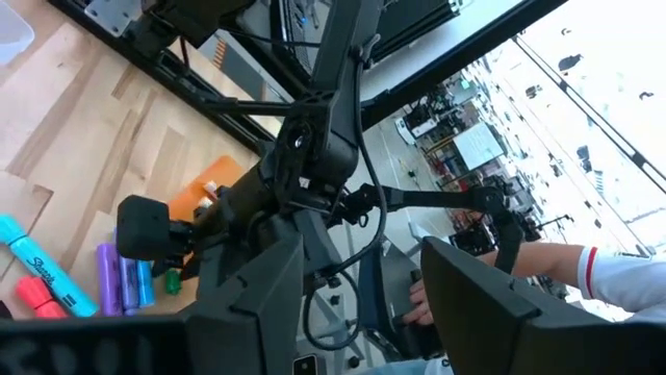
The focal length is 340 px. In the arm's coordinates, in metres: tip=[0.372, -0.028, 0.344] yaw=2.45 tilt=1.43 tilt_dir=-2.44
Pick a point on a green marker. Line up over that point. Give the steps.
Green marker: pixel (172, 276)
Spot straight below the gripper: below the picture
Gap right in the picture ≈ 0.050 m
Gap up in the picture ≈ 0.210 m
Picture right, in the arm's axes = (cos(yaw), sin(yaw)) = (cos(2.45), sin(2.45)) = (-0.770, 0.638)
Picture up, in the arm's axes = (-sin(yaw), cos(yaw)) = (-0.638, -0.770)
Move = gap right × picture right + gap up × picture up = 0.050 × (-0.770, 0.638) + 0.210 × (-0.638, -0.770) = (-0.172, -0.130) m
Goal = tip + move = (0.372, -0.028) + (-0.172, -0.130) = (0.200, -0.158) m
Length of the move = √((-0.172)² + (-0.130)²) = 0.216 m
Already lined up (within 0.02 m)? 0.216 ≥ 0.02, so no
